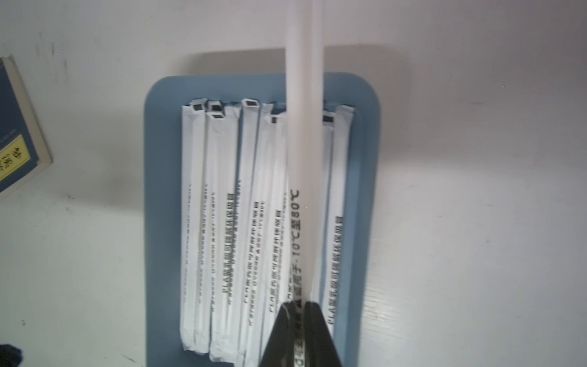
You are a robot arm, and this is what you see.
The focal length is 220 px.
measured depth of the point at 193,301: 0.219 m
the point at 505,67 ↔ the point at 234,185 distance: 0.222 m
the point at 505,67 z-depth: 0.159 m
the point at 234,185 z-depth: 0.203 m
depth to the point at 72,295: 0.264 m
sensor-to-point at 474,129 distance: 0.165 m
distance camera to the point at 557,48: 0.153 m
